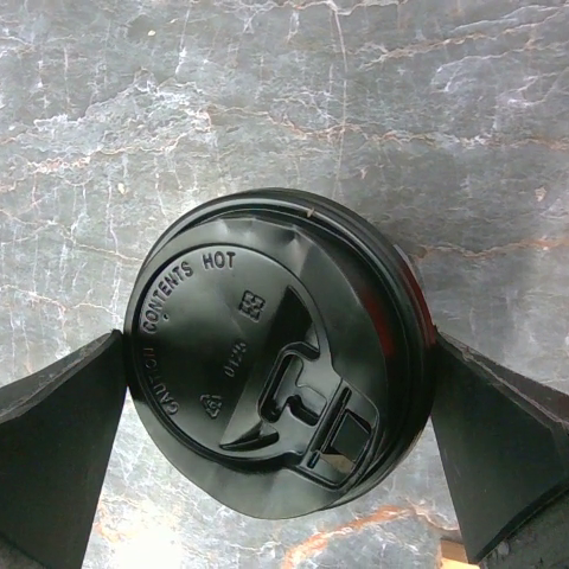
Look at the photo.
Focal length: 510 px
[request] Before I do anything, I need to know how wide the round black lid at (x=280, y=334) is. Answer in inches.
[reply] Roughly 3.3 in.
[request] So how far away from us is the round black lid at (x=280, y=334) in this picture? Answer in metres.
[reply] Roughly 0.127 m.
